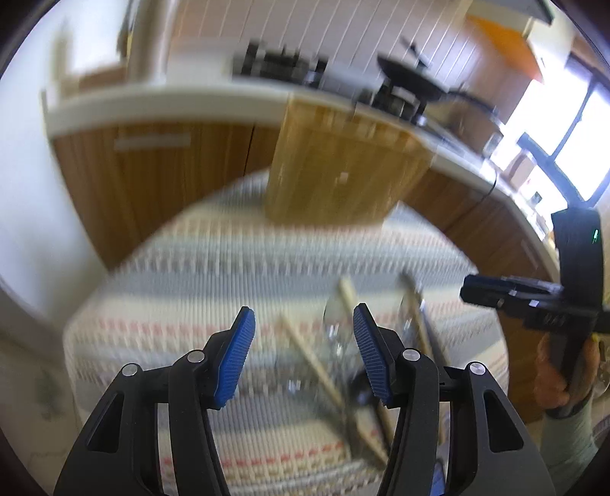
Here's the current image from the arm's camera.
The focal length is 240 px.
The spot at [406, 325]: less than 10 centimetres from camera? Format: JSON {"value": false}
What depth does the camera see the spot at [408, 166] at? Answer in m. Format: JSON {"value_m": 0.241}
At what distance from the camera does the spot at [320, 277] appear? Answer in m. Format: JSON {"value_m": 0.268}
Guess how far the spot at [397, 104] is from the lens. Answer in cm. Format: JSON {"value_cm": 47.8}
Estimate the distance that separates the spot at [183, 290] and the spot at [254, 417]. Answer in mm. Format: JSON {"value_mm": 137}
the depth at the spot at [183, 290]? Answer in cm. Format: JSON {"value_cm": 20.9}
